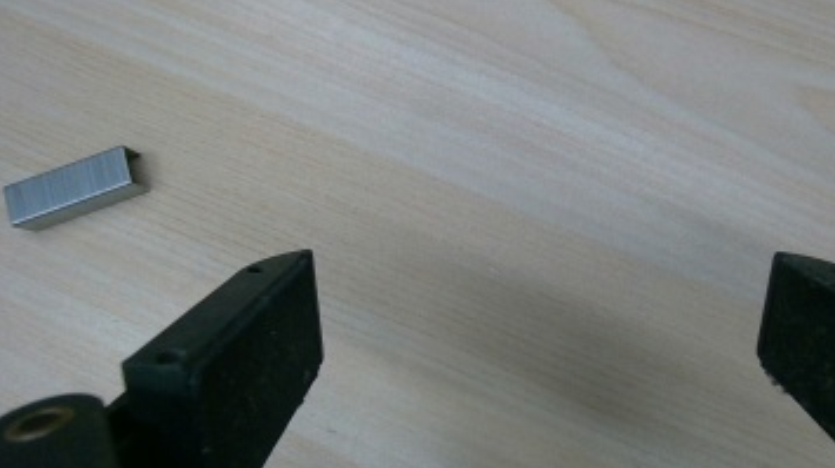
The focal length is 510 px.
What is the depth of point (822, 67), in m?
0.155
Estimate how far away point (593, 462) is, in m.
0.135
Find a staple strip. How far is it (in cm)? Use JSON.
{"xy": [76, 184], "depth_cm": 14.5}
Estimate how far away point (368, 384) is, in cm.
14.1
